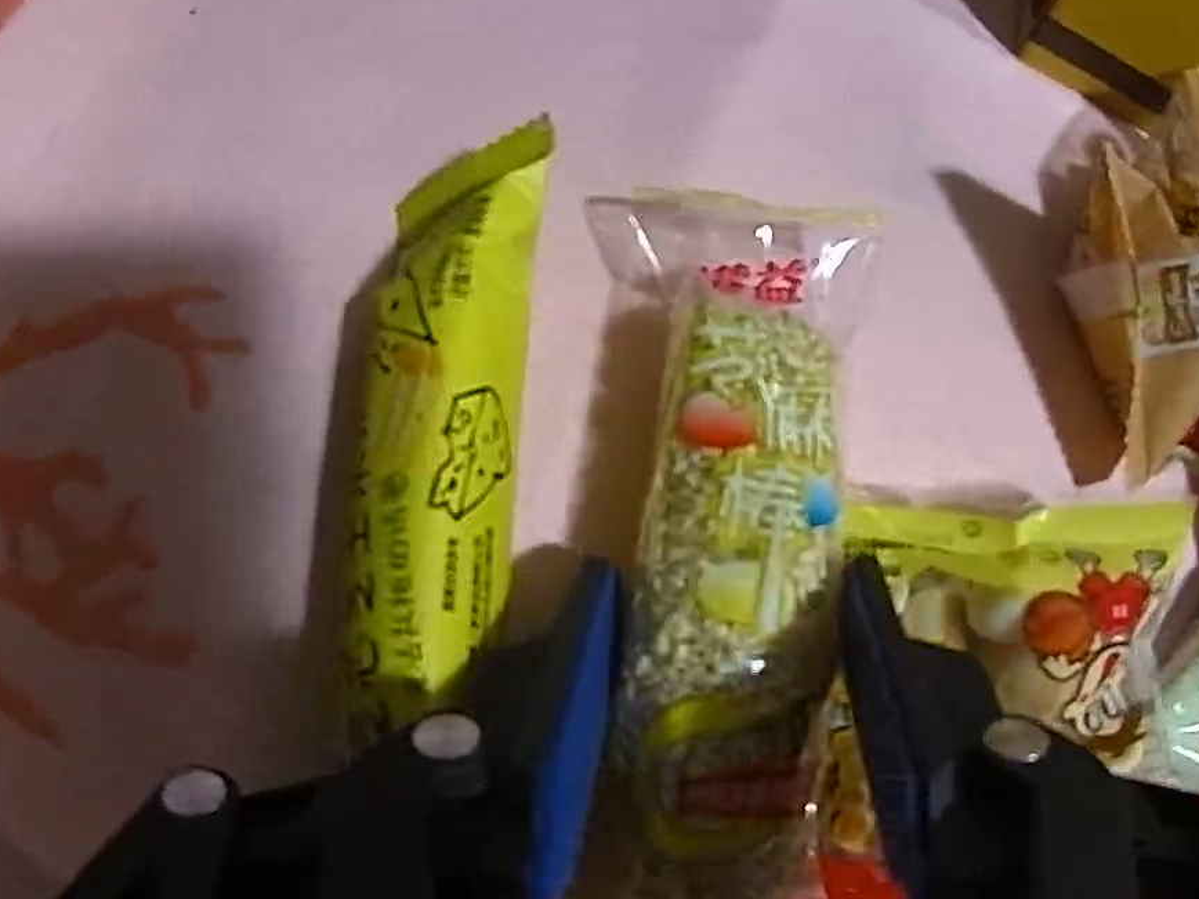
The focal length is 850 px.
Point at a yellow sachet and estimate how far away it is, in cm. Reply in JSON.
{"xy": [446, 354], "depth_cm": 11.3}
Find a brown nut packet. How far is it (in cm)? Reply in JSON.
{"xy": [1169, 267], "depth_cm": 14.8}
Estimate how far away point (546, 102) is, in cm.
16.2
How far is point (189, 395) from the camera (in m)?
0.121
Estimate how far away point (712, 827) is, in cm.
9.8
